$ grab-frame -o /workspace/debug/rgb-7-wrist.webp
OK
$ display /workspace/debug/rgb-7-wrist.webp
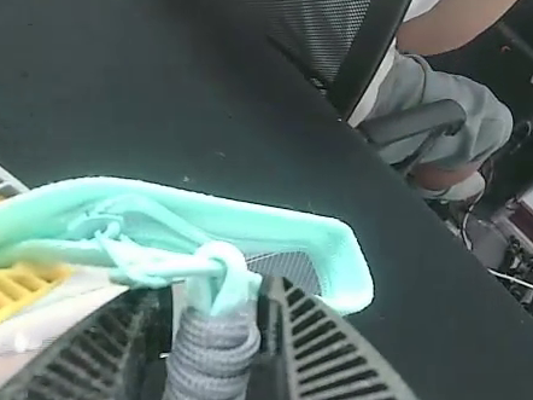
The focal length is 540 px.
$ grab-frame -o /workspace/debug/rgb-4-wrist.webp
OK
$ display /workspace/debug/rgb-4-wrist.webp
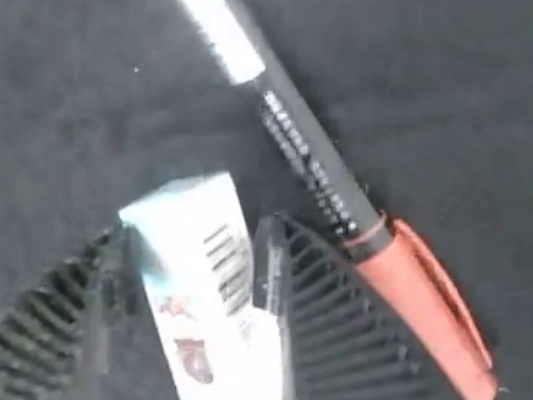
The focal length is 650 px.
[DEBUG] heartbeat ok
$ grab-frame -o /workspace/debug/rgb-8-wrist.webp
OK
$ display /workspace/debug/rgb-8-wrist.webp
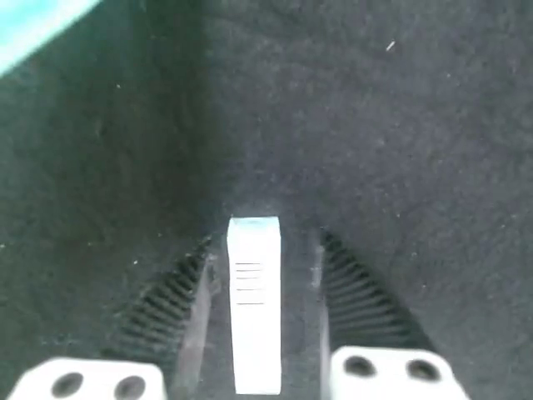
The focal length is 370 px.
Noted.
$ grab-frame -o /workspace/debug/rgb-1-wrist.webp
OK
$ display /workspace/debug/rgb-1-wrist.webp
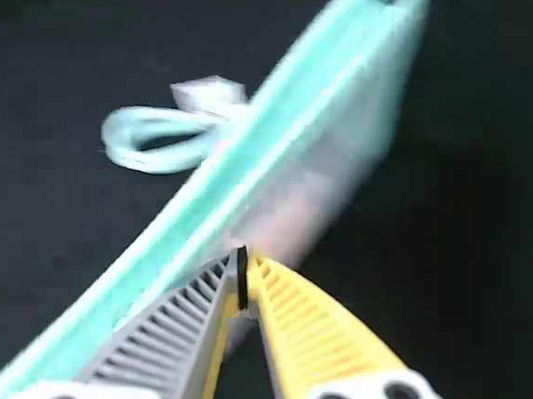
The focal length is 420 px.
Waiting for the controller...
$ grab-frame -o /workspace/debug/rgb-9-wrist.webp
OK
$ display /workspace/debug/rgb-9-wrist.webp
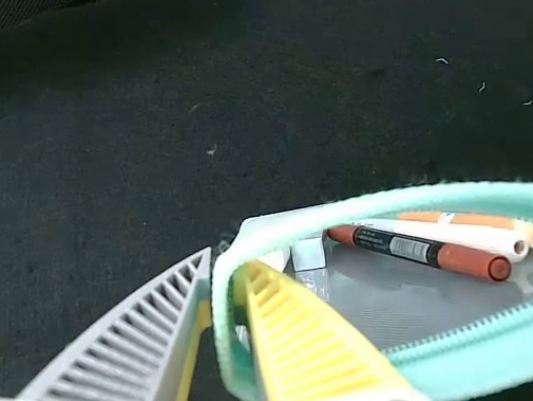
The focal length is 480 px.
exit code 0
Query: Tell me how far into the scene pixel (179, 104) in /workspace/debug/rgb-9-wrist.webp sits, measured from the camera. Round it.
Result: 37 centimeters
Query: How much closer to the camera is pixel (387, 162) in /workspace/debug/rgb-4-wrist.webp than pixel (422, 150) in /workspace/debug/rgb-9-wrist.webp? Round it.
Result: 16 centimeters
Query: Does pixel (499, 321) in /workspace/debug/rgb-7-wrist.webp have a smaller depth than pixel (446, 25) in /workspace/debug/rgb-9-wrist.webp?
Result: no
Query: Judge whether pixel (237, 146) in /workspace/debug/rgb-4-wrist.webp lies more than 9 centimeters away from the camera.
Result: yes
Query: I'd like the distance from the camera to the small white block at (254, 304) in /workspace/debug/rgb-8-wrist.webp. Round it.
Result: 12 centimeters
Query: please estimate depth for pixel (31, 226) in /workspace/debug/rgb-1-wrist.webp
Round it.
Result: 30 centimeters
